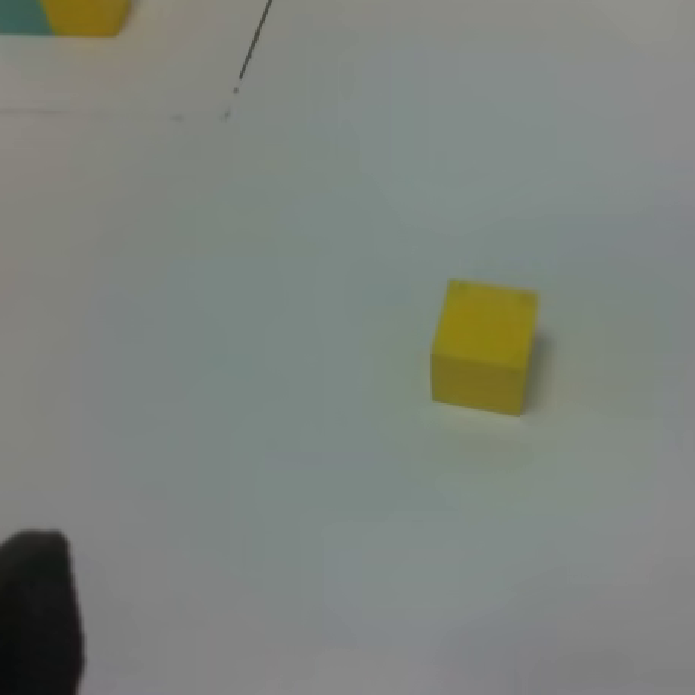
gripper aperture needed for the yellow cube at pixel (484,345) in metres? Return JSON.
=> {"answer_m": 0.040}
